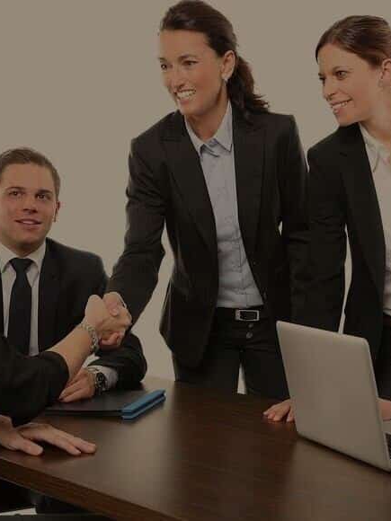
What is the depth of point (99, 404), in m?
2.840
